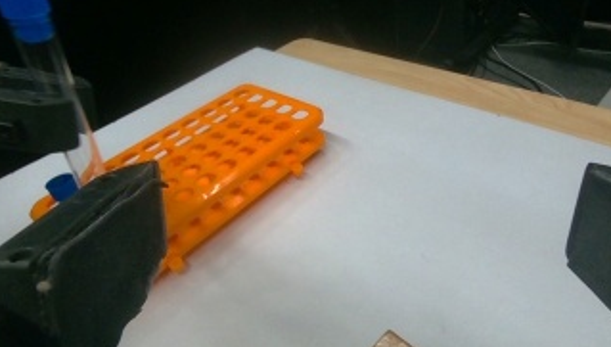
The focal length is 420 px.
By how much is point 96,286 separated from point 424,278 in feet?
0.860

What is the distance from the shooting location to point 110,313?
70 mm

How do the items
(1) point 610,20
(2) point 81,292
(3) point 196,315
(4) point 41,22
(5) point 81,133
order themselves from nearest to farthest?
(2) point 81,292
(4) point 41,22
(5) point 81,133
(3) point 196,315
(1) point 610,20

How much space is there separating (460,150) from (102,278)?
0.374 metres

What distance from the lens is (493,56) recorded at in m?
1.824

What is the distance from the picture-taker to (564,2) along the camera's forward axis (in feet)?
4.987

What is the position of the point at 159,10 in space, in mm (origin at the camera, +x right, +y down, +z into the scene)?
(-396, -446, 1132)

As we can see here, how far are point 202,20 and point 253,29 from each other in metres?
0.247

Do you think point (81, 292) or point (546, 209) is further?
point (546, 209)

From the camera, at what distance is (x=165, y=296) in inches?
12.67

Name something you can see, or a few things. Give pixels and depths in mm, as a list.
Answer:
- held tube (46, 60): 164 mm
- orange rack (234, 150): 369 mm

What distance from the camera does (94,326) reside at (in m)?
0.067

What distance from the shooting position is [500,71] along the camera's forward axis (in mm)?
1722

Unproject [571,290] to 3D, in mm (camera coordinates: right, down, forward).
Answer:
(175, 77, 268)

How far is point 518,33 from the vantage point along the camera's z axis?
1.952m

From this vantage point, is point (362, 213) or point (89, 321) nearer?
point (89, 321)

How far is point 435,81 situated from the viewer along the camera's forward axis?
1.750 feet
